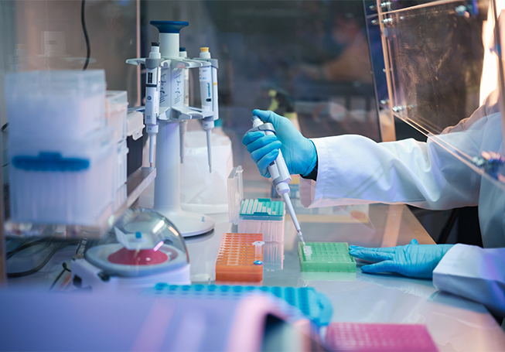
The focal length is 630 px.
In the real scene, the pipette stand located at column 172, row 128 and the blue nitrile glove located at column 402, row 258 are separated by 0.467 m, point to point.
Seen from the camera, the pipette stand lies at a depth of 1.156 m.
In the comparison between the blue nitrile glove located at column 402, row 258 and pixel column 432, row 185, the closer to the camera is the blue nitrile glove located at column 402, row 258.
Measured from the camera, pixel column 411, row 264 is 0.997 m away.
The z-distance from the camera to pixel column 303, row 49 is 1.637 m.
Pixel column 326, row 65 is at a depth of 1.647 m.
